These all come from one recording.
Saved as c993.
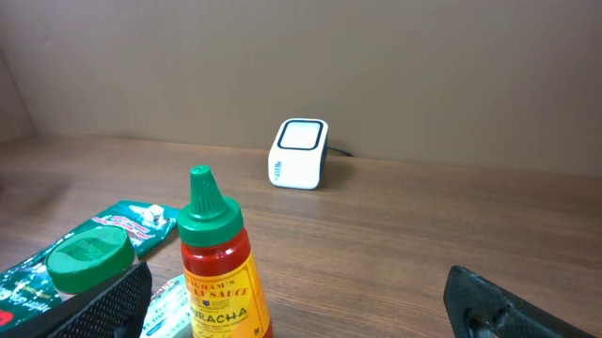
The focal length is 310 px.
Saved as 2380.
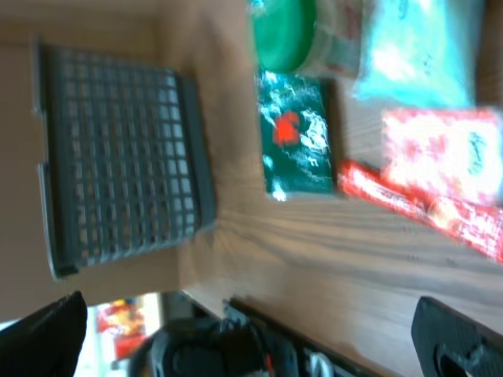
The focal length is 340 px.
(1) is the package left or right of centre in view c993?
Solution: left
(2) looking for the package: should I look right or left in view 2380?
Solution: right
